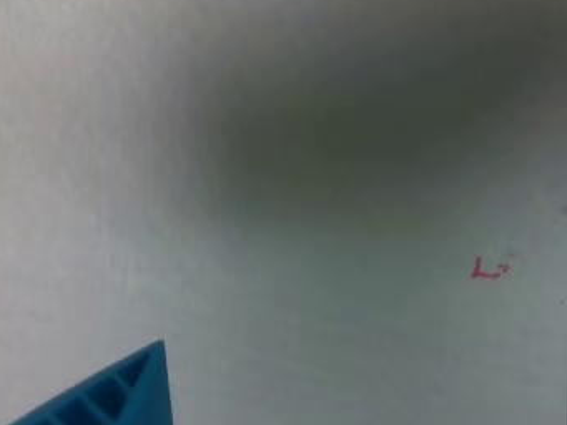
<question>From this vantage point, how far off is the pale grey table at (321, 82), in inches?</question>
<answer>12.2</answer>
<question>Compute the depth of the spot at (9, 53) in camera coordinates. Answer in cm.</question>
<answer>31.3</answer>
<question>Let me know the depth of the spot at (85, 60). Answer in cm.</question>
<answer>31.2</answer>
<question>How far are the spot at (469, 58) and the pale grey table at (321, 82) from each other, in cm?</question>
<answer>4.5</answer>
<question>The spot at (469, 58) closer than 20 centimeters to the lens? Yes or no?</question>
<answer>No</answer>
